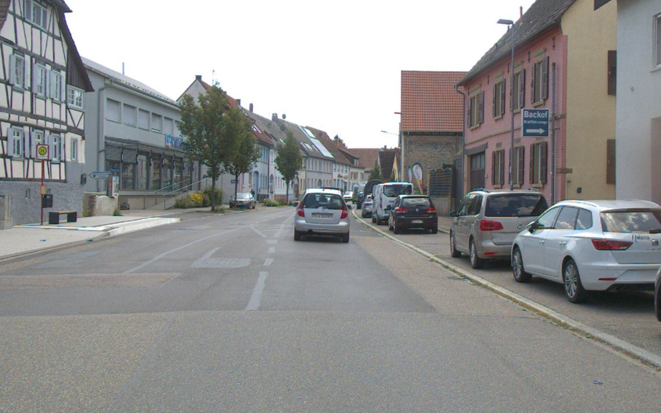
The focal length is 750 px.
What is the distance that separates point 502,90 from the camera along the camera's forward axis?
34119mm

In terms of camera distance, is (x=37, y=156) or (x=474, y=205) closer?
(x=474, y=205)

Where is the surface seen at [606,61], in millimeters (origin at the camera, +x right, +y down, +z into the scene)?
(10027, -5007, 26664)

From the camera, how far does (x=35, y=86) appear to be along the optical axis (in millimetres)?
30170

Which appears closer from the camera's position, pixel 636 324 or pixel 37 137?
pixel 636 324

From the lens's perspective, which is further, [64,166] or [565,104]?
[64,166]

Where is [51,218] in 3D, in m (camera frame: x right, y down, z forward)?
(-11.26, 0.47, 30.42)

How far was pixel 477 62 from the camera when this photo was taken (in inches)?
1605

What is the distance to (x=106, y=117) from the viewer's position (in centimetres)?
4839

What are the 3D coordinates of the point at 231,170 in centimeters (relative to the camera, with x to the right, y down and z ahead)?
(-839, -291, 6375)

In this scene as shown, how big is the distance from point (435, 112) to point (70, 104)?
4293 centimetres

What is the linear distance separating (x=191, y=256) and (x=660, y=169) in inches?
485

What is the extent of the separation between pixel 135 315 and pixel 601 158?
71.4 feet

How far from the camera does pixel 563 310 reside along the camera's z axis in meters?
10.1

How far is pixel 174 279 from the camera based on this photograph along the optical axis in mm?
12971

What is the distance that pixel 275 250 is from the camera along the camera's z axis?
738 inches

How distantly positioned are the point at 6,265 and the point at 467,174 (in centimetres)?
2903

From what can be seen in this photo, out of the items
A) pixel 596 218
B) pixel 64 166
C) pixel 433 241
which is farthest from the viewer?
pixel 64 166

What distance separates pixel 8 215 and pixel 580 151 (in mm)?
20809

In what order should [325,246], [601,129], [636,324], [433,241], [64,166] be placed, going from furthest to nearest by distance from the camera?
[64,166] → [601,129] → [433,241] → [325,246] → [636,324]

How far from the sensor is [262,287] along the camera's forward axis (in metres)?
11.7

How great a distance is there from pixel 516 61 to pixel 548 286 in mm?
21730

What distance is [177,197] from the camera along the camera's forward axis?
5699 centimetres
